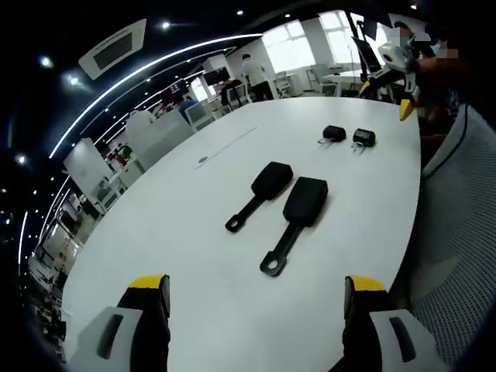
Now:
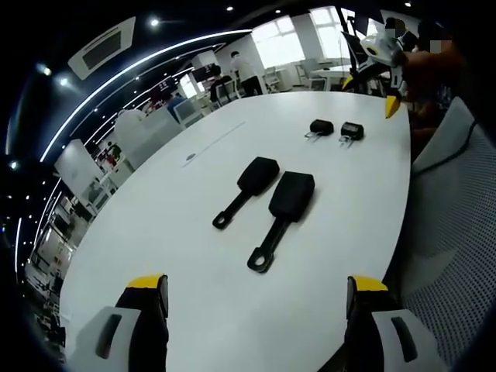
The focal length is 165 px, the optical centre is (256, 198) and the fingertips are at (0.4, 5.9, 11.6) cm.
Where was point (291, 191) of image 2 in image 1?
[305, 197]
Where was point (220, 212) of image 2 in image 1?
[233, 216]
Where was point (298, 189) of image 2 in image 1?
[312, 194]
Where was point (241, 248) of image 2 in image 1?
[253, 251]
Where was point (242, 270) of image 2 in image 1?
[253, 273]
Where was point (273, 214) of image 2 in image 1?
[287, 218]
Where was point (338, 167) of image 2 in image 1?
[350, 174]
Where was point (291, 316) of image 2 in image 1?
[300, 318]
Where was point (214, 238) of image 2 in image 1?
[226, 241]
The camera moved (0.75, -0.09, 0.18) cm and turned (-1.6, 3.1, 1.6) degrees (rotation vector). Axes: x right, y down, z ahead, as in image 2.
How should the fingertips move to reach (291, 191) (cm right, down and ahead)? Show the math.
In image 1: (305, 197)
Lens distortion: small
Without the rotation = (305, 197) rotated by (1.6, -3.1, -1.6) degrees = (295, 191)
Disparity in x = 295 - 291 = 4 px, too small to triangulate
Depth by eye ≈ 22.3 cm
Right of the camera ≈ 4.9 cm
Down from the camera ≈ -0.9 cm
Offset = (right, down, depth) - fingertips = (4.9, -0.9, 22.3) - (0.4, 5.9, 11.6) = (4.5, -6.8, 10.7) cm
Between the fingers? no
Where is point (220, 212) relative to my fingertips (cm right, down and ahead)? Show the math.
In image 1: (233, 216)
Lens distortion: small
Without the rotation = (233, 216) rotated by (1.6, -3.1, -1.6) degrees = (224, 212)
Disparity in x = 224 - 220 = 4 px, too small to triangulate
Depth by eye ≈ 27.4 cm
Right of the camera ≈ -6.0 cm
Down from the camera ≈ 2.5 cm
Offset = (right, down, depth) - fingertips = (-6.0, 2.5, 27.4) - (0.4, 5.9, 11.6) = (-6.4, -3.4, 15.8) cm
Between the fingers? no
